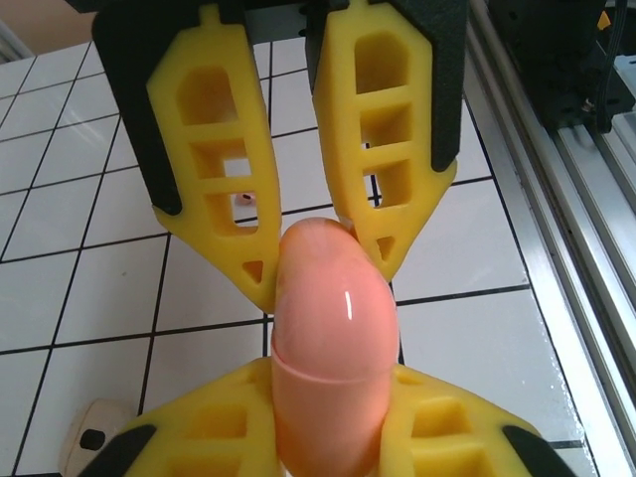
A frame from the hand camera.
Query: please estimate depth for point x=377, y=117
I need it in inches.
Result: 3 in
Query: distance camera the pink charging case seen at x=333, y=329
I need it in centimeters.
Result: 6 cm
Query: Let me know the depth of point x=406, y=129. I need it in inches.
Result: 3 in
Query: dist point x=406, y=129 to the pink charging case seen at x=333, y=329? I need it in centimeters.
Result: 5 cm
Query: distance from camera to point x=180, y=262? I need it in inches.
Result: 14 in
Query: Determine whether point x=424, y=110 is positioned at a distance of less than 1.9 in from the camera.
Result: No
